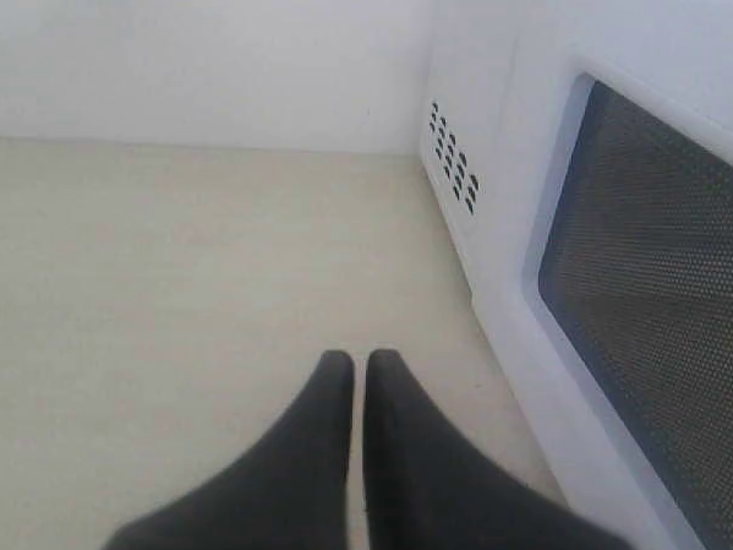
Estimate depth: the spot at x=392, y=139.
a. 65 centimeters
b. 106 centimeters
a. 65 centimeters

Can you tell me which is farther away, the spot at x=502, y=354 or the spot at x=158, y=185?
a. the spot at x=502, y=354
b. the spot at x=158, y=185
b. the spot at x=158, y=185

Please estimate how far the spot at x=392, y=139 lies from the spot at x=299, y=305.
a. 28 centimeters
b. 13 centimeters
a. 28 centimeters

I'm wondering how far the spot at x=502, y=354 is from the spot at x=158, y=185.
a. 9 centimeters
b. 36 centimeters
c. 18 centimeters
b. 36 centimeters

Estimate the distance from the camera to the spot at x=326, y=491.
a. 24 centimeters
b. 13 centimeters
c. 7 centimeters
c. 7 centimeters

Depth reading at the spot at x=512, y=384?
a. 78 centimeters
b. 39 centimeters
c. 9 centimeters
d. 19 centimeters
b. 39 centimeters

